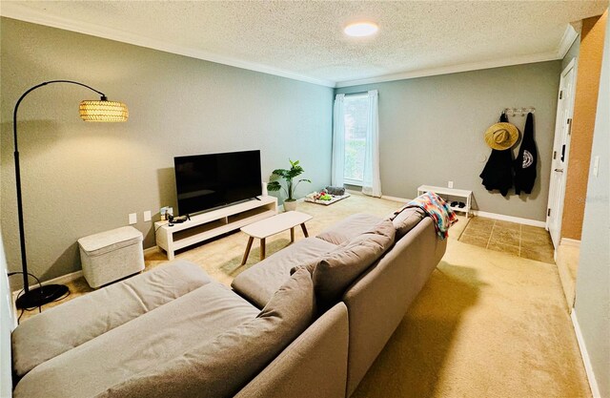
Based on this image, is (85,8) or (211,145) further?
(211,145)

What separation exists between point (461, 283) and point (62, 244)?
3795 mm

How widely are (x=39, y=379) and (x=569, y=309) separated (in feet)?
10.9

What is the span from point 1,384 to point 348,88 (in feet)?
20.0

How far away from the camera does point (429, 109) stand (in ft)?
16.3

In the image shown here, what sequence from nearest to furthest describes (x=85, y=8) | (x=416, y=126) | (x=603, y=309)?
(x=603, y=309) < (x=85, y=8) < (x=416, y=126)

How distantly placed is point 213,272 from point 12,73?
2.37 metres

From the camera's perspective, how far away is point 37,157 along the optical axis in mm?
2549

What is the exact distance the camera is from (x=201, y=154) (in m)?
3.81

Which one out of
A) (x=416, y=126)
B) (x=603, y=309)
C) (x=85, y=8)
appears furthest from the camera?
(x=416, y=126)

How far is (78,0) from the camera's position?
2.20m

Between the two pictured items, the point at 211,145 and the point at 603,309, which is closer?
the point at 603,309

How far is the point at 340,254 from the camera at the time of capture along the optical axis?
149cm

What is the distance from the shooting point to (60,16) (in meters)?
2.48

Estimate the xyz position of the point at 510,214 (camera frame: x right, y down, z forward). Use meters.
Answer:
(3.15, 0.23, 4.43)

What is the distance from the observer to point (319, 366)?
3.62ft

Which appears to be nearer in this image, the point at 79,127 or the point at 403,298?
the point at 403,298

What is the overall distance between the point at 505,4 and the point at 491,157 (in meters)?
2.60

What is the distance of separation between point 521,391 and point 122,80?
406 cm

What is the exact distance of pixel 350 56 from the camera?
3898mm

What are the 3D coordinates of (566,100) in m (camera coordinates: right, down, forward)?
(3.06, -1.15, 3.38)

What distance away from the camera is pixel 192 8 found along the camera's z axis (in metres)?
2.35

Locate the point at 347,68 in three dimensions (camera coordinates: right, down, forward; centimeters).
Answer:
(68, -210, 463)
